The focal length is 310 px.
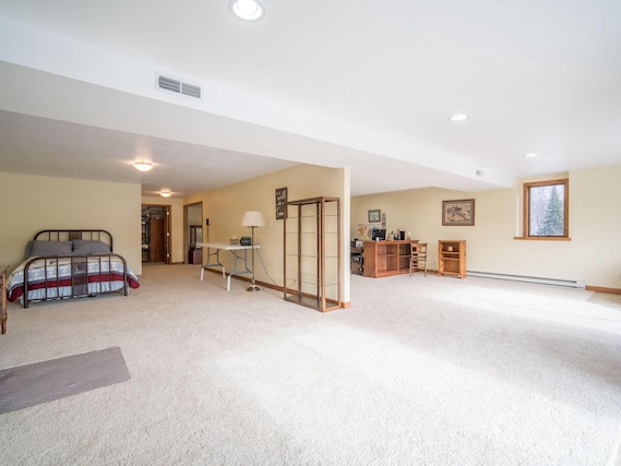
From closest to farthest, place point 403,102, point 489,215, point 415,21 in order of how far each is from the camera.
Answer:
point 415,21 < point 403,102 < point 489,215

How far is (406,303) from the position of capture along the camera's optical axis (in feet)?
15.8

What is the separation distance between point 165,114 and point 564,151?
5.29 meters

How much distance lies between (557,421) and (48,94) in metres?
3.86

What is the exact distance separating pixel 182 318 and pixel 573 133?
5.38 metres

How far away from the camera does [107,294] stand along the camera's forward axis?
18.3 feet

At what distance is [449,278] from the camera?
7.28 metres

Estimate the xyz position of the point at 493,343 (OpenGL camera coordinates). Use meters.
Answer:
(1.87, -1.12, -3.10)

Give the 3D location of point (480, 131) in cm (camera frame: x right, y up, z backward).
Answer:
(205, 122, -366)

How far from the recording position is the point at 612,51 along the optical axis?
2.00 m

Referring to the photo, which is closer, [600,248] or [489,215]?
[600,248]

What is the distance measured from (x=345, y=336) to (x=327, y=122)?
2.28m

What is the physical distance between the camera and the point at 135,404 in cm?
205

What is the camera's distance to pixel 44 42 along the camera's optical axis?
183 centimetres

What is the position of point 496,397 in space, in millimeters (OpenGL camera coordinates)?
(1277, -1132, -2087)

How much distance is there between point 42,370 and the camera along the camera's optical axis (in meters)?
2.57

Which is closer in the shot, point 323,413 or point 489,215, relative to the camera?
point 323,413

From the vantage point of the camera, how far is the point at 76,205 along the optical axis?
23.0ft

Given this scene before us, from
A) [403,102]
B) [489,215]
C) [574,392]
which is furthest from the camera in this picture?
[489,215]

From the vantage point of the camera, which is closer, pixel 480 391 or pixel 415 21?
pixel 415 21

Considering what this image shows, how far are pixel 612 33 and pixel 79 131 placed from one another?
4.89 metres

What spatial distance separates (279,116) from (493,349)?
119 inches

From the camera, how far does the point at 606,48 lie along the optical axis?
196 centimetres
